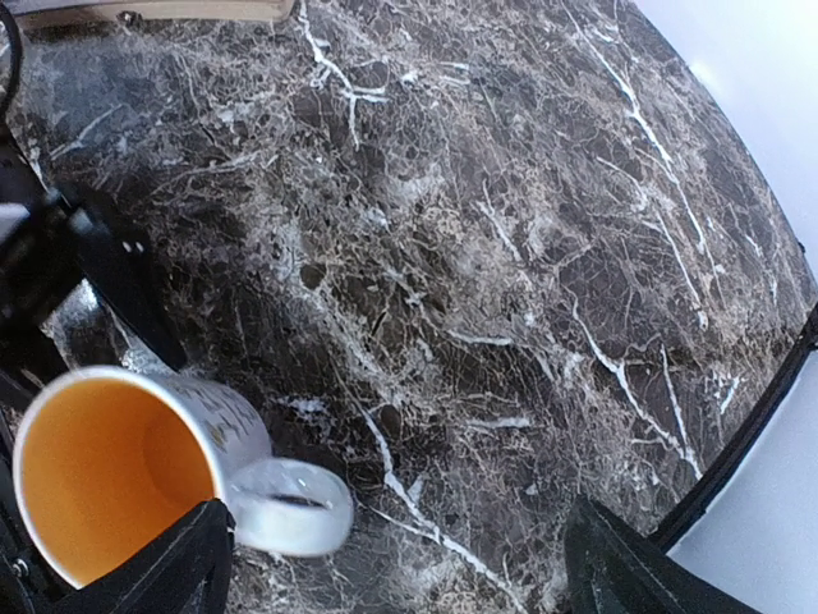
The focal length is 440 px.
<question>How much farther forward along the gripper's axis is the mug than the fingertips?</question>
<answer>0.050 metres</answer>
<question>From the jaws, how far left or right is the mug?</question>
<answer>Left 0.125 metres</answer>
